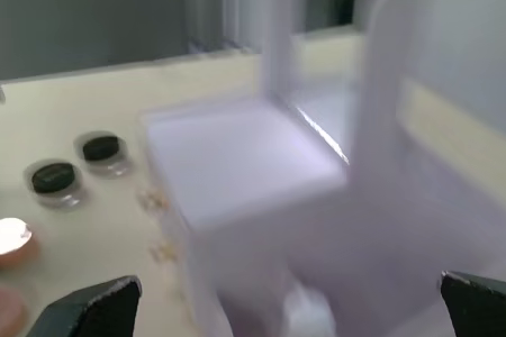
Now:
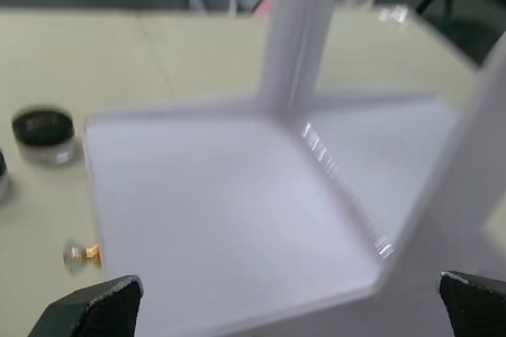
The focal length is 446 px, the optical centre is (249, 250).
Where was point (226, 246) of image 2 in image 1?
[250, 176]
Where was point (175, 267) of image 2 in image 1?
[219, 190]
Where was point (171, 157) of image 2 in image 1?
[205, 134]
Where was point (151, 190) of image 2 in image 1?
[195, 153]
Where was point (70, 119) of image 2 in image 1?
[120, 138]
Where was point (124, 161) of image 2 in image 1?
[174, 139]
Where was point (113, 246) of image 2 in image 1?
[176, 184]
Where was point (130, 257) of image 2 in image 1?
[189, 188]
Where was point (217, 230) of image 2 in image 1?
[243, 169]
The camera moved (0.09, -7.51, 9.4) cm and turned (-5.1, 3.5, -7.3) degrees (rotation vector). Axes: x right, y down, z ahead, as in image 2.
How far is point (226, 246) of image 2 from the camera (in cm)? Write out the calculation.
Same point in image 1: (250, 176)
Lens distortion: small
With the camera's turn undone = (250, 176) rotated by (5.1, -3.5, 7.3) degrees = (235, 133)
Shift in y = 133 - 246 = -113 px
Pixels from centre = 133 - 250 = -117 px
Depth = (focal length * move down - pixels from centre * move ahead) / shift = (446 * (-7.51) - (-117) * 9.4) / (-113) = (-3349.46 - (-1099.8)) / (-113) = -2249.66 / (-113) = 19.9 cm
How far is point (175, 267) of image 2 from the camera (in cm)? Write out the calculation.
Same point in image 1: (219, 190)
Lens distortion: small
With the camera's turn undone = (219, 190) rotated by (5.1, -3.5, 7.3) degrees = (201, 143)
Shift in y = 143 - 267 = -124 px
Pixels from centre = 143 - 250 = -107 px
Depth = (focal length * move down - pixels from centre * move ahead) / shift = (446 * (-7.51) - (-107) * 9.4) / (-124) = (-3349.46 - (-1005.8)) / (-124) = -2343.66 / (-124) = 18.9 cm
